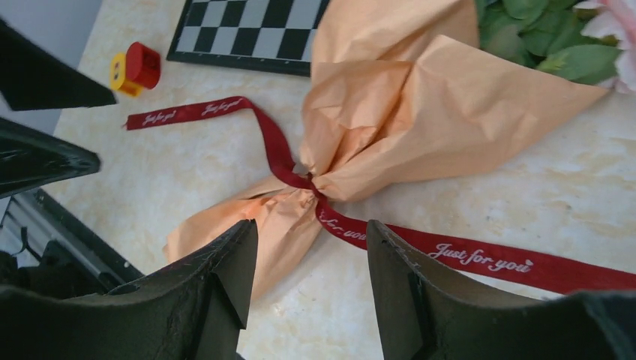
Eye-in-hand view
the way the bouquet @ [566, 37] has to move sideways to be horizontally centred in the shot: left.
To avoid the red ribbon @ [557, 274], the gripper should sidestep left.
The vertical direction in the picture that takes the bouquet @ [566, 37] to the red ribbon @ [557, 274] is down.
